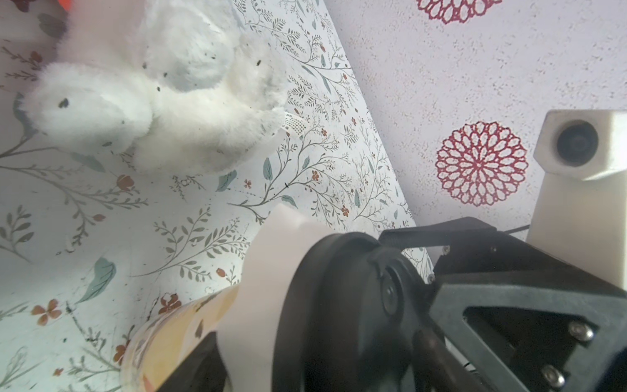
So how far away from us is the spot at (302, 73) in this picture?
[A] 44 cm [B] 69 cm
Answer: [A] 44 cm
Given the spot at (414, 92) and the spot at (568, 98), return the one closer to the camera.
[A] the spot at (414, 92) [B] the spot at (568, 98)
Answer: [B] the spot at (568, 98)
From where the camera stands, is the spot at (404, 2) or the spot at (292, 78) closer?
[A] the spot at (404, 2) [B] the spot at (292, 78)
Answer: [B] the spot at (292, 78)
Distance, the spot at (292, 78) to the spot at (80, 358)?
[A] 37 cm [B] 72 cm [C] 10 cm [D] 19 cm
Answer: [A] 37 cm
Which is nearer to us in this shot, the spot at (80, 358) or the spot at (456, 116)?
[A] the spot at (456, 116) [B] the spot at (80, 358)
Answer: [B] the spot at (80, 358)
